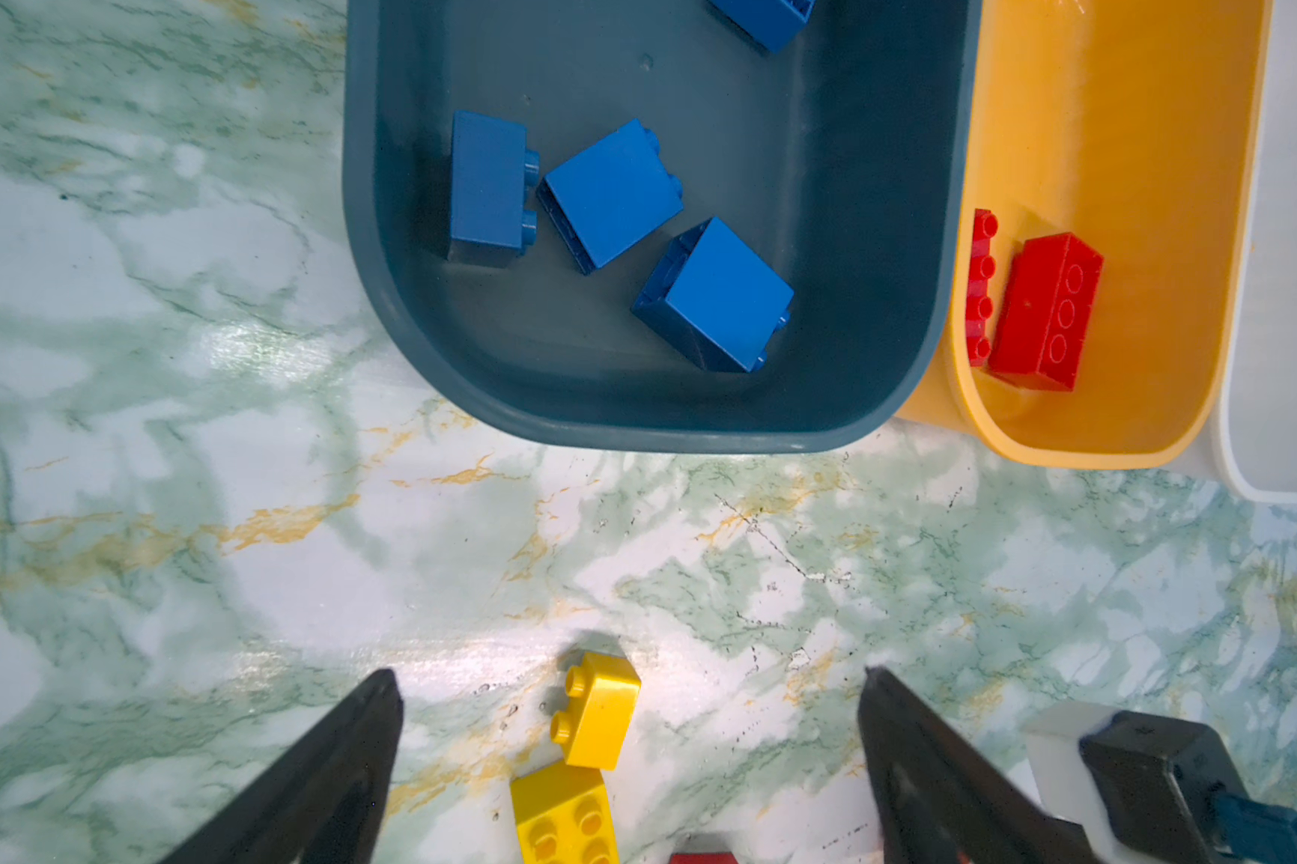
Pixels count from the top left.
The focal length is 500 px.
In this picture, the small yellow lego @ (x=603, y=683) is positioned, with respect to the glossy orange-yellow plastic tub @ (x=1117, y=78), to the left.
The small yellow lego @ (x=603, y=683) reaches the blue brick @ (x=608, y=197) after moving, by the camera's directions, 2 mm right, 158 mm up and 13 mm back.
Vertical direction of the small yellow lego @ (x=603, y=683) from the glossy orange-yellow plastic tub @ (x=1117, y=78) in the frame: down
In terms of distance from the viewer, the blue brick @ (x=608, y=197) is, compared with the glossy orange-yellow plastic tub @ (x=1117, y=78), closer.
